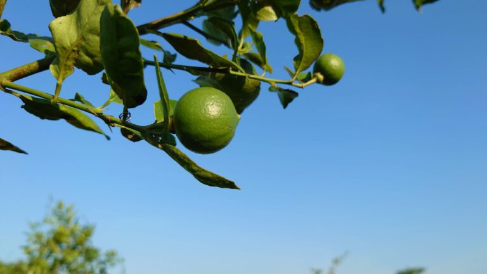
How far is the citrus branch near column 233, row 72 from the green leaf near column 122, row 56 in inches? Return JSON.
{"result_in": 4.2}

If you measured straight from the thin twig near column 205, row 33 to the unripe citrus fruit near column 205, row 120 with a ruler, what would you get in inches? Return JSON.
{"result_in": 5.7}

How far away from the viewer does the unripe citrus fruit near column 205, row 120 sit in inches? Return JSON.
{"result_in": 16.4}

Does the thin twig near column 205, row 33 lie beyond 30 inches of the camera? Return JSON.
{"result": false}

